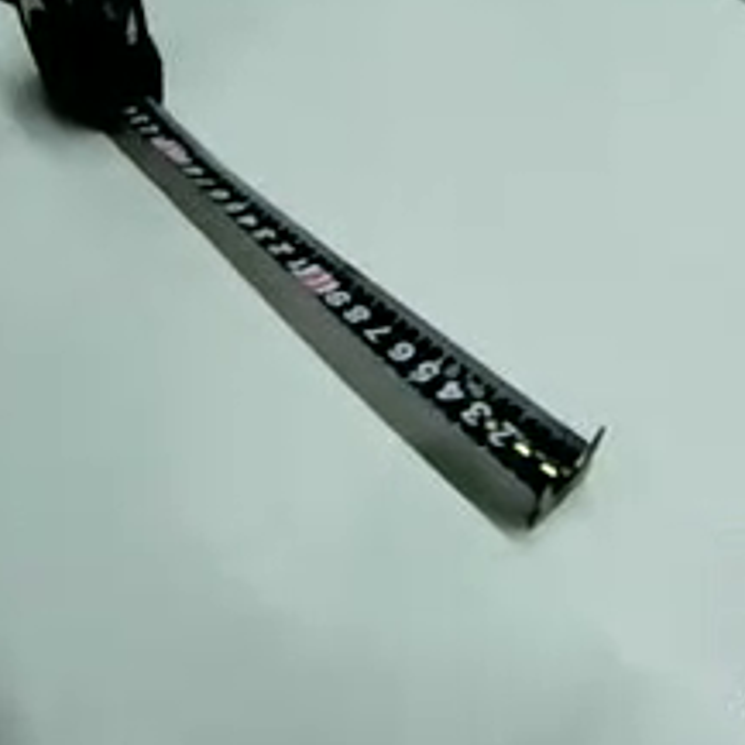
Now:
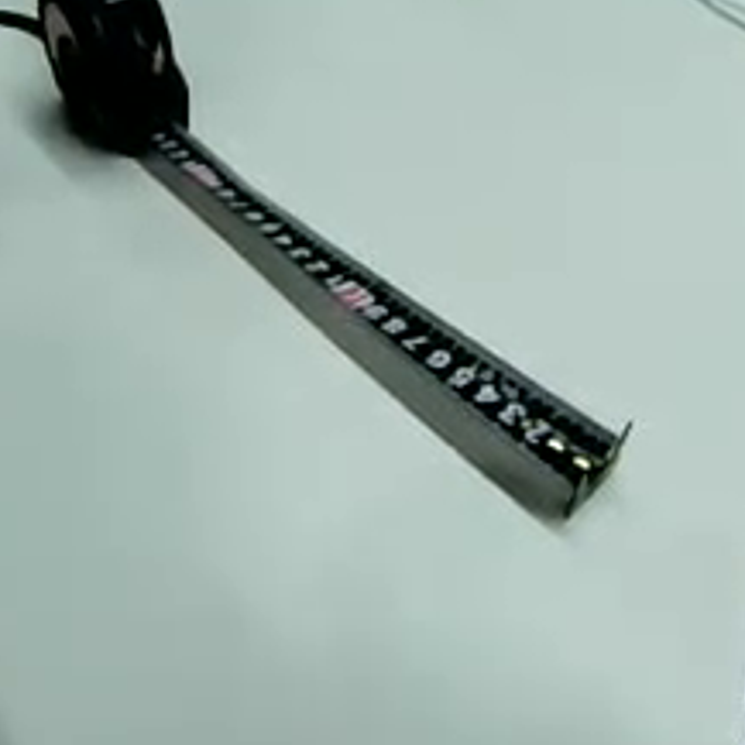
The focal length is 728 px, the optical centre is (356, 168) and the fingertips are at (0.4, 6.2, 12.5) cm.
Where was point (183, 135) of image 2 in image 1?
[155, 109]
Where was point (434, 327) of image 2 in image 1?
[399, 317]
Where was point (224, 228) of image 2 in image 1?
[190, 206]
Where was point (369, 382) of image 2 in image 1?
[330, 374]
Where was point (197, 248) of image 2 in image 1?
[165, 227]
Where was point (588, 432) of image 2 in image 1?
[557, 436]
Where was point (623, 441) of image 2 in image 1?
[594, 448]
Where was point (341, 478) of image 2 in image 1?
[295, 476]
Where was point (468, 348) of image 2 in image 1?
[434, 340]
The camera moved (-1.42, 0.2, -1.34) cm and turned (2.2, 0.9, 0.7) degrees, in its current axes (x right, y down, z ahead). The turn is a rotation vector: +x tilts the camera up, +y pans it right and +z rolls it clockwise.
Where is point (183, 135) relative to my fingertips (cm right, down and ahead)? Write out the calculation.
In image 1: (155, 109)
Lens distortion: too large to triangulate
Estimated depth ~ 32.5 cm
Right of the camera ~ -7.9 cm
Down from the camera ~ -1.5 cm
Offset = (right, down, depth) - fingertips = (-7.9, -1.5, 32.5) - (0.4, 6.2, 12.5) = (-8.3, -7.7, 20.0) cm
Between the fingers? no
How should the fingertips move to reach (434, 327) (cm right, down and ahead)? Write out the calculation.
In image 1: (399, 317)
Lens distortion: small
Corrected for the turn = (399, 317) rotated by (-2.2, -0.9, -0.7) degrees = (390, 346)
Parallax in x = 390 - 434 = -44 px
Pixels from centre = 390 - 356 = 34 px
Depth = (focal length * move right - pixels from centre * move ahead) / parallax = (728 * (-1.42) - 34 * (-1.34)) / (-44) = (-1033.76 - (-45.56)) / (-44) = -988.2 / (-44) = 22.5 cm
Right of the camera = (x - centre x) * depth / focal length = (434 - 356) * 22.5 / 728 = 2.4 cm
Down from the camera = (y - centre y) * depth / focal length = (327 - 168) * 22.5 / 728 = 4.9 cm
Offset = (right, down, depth) - fingertips = (2.4, 4.9, 22.5) - (0.4, 6.2, 12.5) = (2.0, -1.3, 10.0) cm
Between the fingers? no
